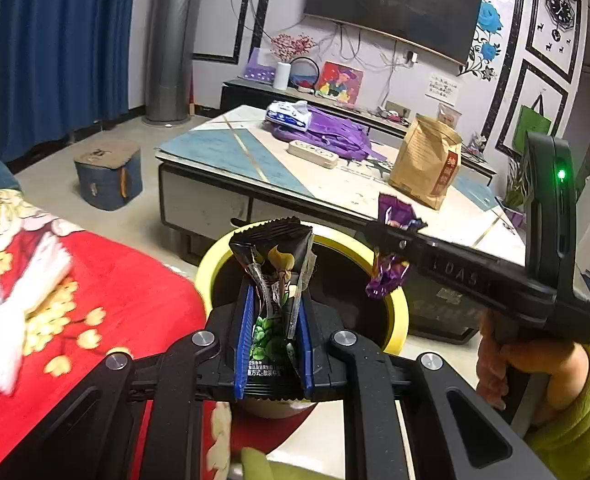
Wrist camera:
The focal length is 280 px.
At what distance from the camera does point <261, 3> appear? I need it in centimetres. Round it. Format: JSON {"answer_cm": 161}
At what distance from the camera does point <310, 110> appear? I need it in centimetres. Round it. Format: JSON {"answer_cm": 109}
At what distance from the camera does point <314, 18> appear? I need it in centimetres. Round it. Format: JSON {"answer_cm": 162}
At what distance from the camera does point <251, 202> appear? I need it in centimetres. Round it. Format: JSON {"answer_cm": 75}
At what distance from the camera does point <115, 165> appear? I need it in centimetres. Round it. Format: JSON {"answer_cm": 99}
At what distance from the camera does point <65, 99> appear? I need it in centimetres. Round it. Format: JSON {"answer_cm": 122}
